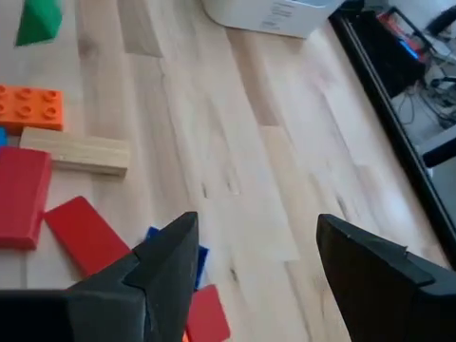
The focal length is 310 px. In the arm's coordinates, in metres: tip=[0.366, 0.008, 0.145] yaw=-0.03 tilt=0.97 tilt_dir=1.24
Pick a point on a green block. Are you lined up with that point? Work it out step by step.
Green block: at (42, 15)
Where the gripper would land if it went straight down: (165, 295)
Error right in the picture ≈ -0.118 m
Error up in the picture ≈ 0.149 m
Picture right, in the arm's axes = (cos(yaw), sin(yaw)) = (cos(-0.03), sin(-0.03)) = (1.000, -0.030)
Picture up, in the arm's axes = (-sin(yaw), cos(yaw)) = (0.030, 1.000)
Move = error right × picture right + error up × picture up = -0.118 × (1.000, -0.030) + 0.149 × (0.030, 1.000) = (-0.114, 0.153) m
Target = tip + move = (0.366, 0.008) + (-0.114, 0.153) = (0.252, 0.161) m
Length of the move = √((-0.114)² + 0.153²) = 0.191 m
Lined up (within 0.02 m)? 0.191 ≥ 0.02, so no
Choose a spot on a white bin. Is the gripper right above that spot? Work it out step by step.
White bin: at (280, 17)
Where the gripper would land if it went straight down: (165, 295)
Error right in the picture ≈ 0.106 m
Error up in the picture ≈ 0.348 m
Picture right, in the arm's axes = (cos(yaw), sin(yaw)) = (cos(-0.03), sin(-0.03)) = (1.000, -0.030)
Picture up, in the arm's axes = (-sin(yaw), cos(yaw)) = (0.030, 1.000)
Move = error right × picture right + error up × picture up = 0.106 × (1.000, -0.030) + 0.348 × (0.030, 1.000) = (0.116, 0.345) m
Target = tip + move = (0.366, 0.008) + (0.116, 0.345) = (0.482, 0.353) m
Length of the move = √(0.116² + 0.345²) = 0.364 m
Lined up (within 0.02 m)? 0.364 ≥ 0.02, so no
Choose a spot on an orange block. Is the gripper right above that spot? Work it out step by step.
Orange block: at (14, 108)
Where the gripper would land if it went straight down: (165, 295)
Error right in the picture ≈ -0.129 m
Error up in the picture ≈ 0.113 m
Picture right, in the arm's axes = (cos(yaw), sin(yaw)) = (cos(-0.03), sin(-0.03)) = (1.000, -0.030)
Picture up, in the arm's axes = (-sin(yaw), cos(yaw)) = (0.030, 1.000)
Move = error right × picture right + error up × picture up = -0.129 × (1.000, -0.030) + 0.113 × (0.030, 1.000) = (-0.126, 0.117) m
Target = tip + move = (0.366, 0.008) + (-0.126, 0.117) = (0.240, 0.125) m
Length of the move = √((-0.126)² + 0.117²) = 0.172 m
Lined up (within 0.02 m)? 0.172 ≥ 0.02, so no
